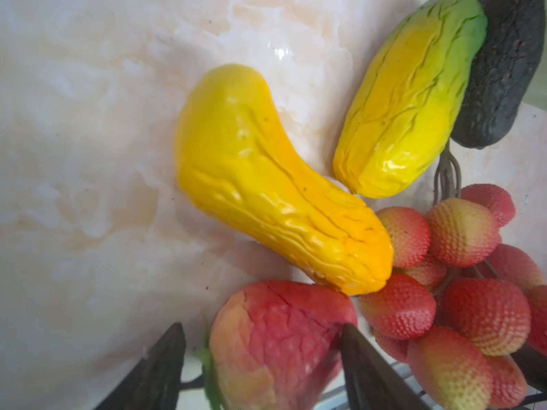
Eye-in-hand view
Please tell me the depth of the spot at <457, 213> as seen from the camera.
0.135 m
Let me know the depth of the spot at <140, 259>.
0.091 m
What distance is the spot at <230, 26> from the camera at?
0.099 m
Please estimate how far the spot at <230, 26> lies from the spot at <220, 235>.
0.087 m
